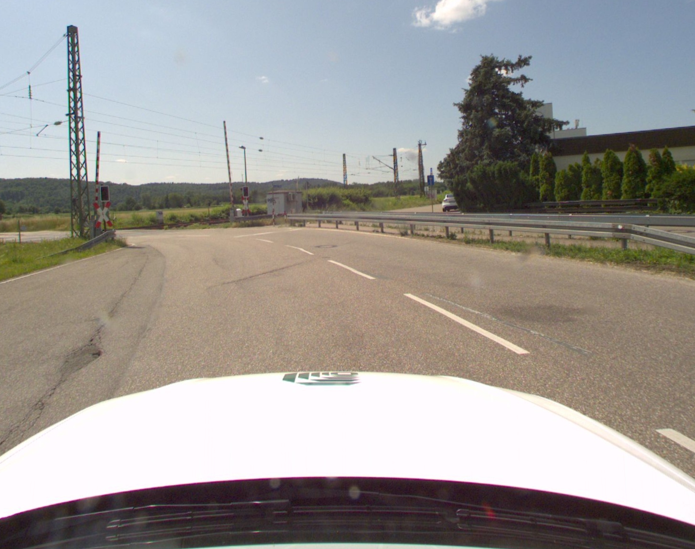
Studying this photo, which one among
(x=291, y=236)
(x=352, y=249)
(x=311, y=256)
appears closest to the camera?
(x=311, y=256)

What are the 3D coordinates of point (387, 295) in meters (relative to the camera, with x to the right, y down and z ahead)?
(0.60, 0.30, 7.37)

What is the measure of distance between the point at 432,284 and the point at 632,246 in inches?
225

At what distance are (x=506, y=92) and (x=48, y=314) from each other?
29278mm

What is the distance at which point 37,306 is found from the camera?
23.6 feet

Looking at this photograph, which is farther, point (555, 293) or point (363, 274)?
point (363, 274)

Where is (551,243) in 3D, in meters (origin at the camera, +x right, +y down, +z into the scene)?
(5.23, -0.86, 12.38)

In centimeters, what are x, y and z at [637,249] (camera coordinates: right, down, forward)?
(590, -56, 996)

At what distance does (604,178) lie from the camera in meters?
22.0

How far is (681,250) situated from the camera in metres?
9.26

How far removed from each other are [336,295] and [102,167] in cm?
1936

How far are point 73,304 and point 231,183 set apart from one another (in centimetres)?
2583

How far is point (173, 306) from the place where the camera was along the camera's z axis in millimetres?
6881

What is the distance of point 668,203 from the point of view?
64.0ft

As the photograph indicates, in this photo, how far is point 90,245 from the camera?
17.7 meters

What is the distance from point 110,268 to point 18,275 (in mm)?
2326

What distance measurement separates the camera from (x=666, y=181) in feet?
65.4

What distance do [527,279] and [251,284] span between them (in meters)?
5.03

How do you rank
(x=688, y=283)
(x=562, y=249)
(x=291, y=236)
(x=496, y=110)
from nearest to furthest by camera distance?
(x=688, y=283), (x=562, y=249), (x=291, y=236), (x=496, y=110)

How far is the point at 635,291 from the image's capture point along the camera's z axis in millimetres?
7446

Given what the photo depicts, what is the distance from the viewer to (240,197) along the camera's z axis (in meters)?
31.2

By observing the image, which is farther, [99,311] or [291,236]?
[291,236]

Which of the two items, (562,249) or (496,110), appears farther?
(496,110)
